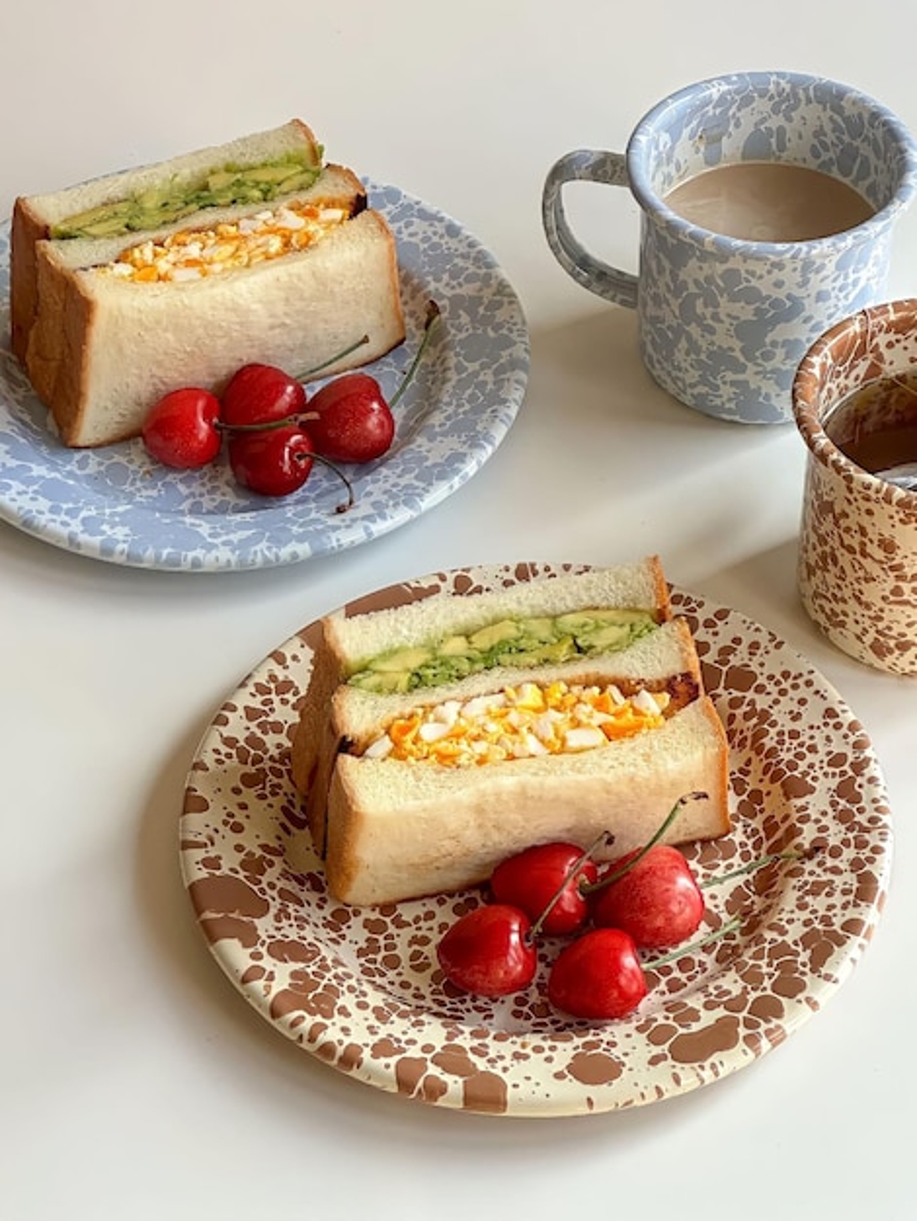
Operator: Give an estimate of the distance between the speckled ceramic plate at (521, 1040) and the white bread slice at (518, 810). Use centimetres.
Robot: It comes to 7.0cm.
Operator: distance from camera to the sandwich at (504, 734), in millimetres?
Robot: It's 857mm away.
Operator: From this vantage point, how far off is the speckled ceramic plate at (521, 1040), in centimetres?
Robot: 80.3cm, roughly.
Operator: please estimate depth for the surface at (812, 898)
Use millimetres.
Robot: Its depth is about 835mm.
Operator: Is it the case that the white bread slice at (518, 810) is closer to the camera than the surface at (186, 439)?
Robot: yes
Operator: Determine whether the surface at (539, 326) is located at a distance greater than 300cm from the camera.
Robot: no
